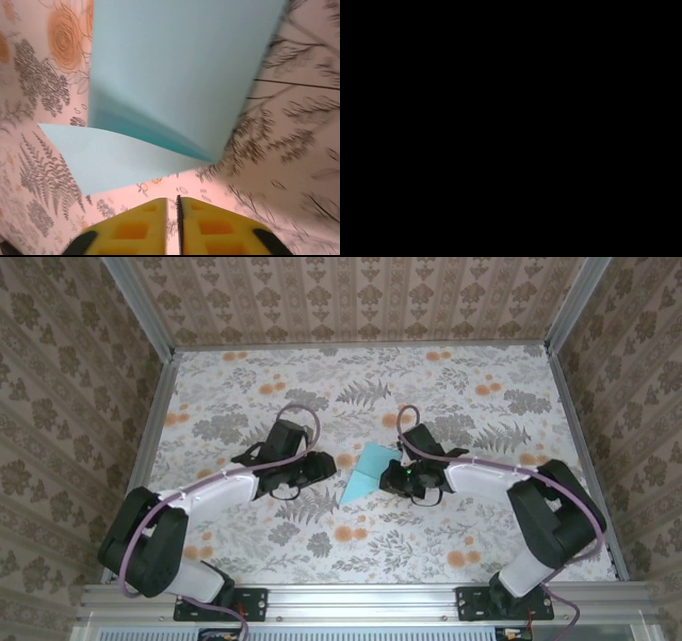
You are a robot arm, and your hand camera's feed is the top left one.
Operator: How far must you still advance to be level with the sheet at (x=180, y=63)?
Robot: about 1.2 inches
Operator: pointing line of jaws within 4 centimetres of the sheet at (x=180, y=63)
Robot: no
